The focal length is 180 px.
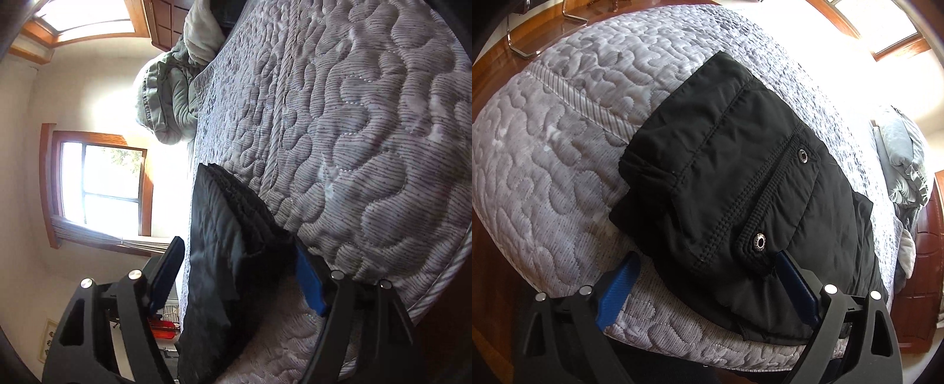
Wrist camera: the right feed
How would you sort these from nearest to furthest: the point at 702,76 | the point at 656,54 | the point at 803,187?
1. the point at 702,76
2. the point at 803,187
3. the point at 656,54

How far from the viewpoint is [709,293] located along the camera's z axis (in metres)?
0.097

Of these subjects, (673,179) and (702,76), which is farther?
(702,76)

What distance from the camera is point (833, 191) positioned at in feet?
0.512

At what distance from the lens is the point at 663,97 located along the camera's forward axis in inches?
5.62

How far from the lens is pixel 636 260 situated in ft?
0.334

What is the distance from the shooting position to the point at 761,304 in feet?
0.359

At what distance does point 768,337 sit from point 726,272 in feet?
0.315

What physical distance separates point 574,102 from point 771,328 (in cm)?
25.4

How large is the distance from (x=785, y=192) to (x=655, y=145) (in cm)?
9.2

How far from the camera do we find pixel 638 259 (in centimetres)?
10.5

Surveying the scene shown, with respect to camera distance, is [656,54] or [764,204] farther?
[656,54]

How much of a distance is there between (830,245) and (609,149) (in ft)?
0.707

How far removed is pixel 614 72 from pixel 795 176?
0.189 metres

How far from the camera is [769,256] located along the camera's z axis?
109mm

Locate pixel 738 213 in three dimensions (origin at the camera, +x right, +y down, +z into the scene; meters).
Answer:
(0.019, 0.013, 0.109)

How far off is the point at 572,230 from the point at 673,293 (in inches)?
3.23

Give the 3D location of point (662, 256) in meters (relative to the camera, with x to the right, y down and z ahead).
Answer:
(-0.027, 0.038, 0.101)

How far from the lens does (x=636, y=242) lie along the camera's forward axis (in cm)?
10.9

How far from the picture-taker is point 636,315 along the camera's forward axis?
0.097 m

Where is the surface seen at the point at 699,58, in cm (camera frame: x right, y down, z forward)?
(-1.1, -16.9, 18.2)

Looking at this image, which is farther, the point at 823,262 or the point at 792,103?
the point at 792,103

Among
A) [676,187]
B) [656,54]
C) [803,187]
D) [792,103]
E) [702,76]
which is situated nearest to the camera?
[676,187]
